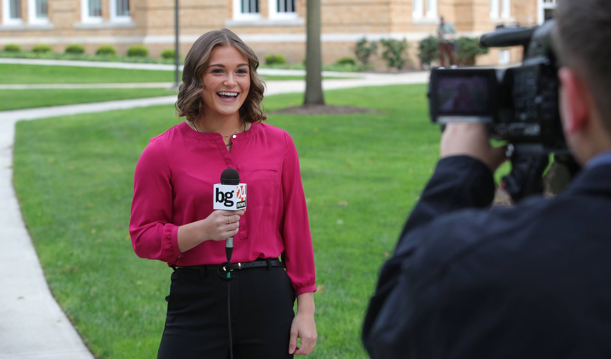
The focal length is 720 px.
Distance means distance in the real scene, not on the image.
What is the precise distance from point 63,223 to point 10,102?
13190mm

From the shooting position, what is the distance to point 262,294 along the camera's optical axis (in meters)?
2.87

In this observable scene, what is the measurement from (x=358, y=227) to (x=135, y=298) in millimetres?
2652

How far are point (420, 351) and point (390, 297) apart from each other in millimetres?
144

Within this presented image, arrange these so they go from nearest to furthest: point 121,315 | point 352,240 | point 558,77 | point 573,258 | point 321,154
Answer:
point 573,258, point 558,77, point 121,315, point 352,240, point 321,154

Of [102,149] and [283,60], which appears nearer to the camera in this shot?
[102,149]

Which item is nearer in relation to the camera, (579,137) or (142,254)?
(579,137)

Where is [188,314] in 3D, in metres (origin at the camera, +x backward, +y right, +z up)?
(-2.83, -0.46, -0.53)

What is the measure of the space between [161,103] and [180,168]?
54.2ft

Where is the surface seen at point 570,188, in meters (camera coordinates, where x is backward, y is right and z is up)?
(-1.21, 0.44, -0.02)

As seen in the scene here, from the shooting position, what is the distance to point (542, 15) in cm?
4222

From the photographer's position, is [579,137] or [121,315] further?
[121,315]

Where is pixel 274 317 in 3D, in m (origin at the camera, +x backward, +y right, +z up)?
(-2.88, -0.12, -0.55)

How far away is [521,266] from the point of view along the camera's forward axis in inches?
45.8

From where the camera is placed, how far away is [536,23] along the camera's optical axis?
40562 millimetres

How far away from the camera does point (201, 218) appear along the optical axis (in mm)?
2900

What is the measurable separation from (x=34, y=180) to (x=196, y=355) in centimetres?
844

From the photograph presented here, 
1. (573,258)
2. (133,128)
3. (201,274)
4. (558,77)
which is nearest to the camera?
(573,258)

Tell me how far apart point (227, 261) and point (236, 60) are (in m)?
0.86

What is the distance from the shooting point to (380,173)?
10.3m

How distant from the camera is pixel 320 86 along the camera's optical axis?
55.1ft

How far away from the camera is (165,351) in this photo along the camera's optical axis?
2799 mm

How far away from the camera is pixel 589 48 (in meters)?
1.17
